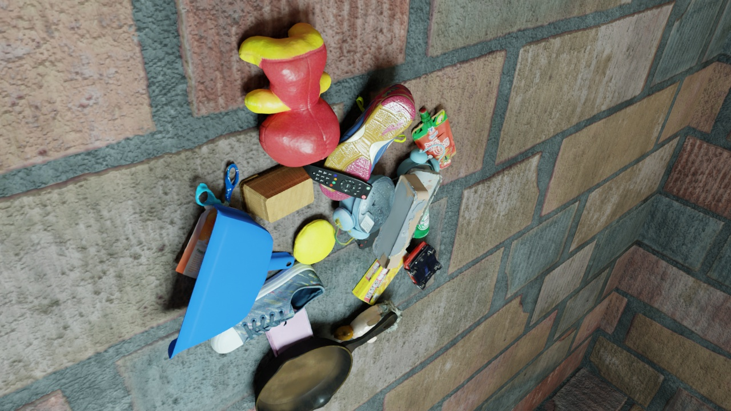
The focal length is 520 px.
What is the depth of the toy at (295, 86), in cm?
77.7
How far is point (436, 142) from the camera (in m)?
1.07
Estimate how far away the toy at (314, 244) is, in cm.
99.3
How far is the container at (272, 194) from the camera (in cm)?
85.8
